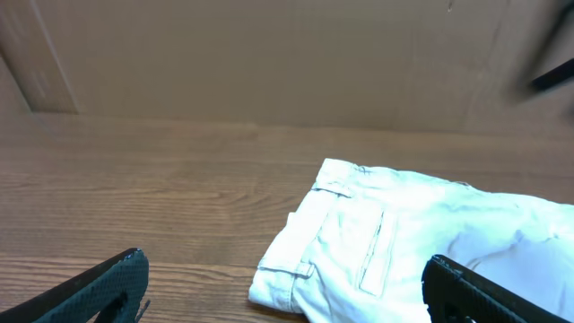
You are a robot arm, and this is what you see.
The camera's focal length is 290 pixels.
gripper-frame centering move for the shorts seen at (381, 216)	Right by 11 cm, down by 13 cm.
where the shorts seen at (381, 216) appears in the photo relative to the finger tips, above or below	Above.
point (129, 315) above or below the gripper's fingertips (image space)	Below.
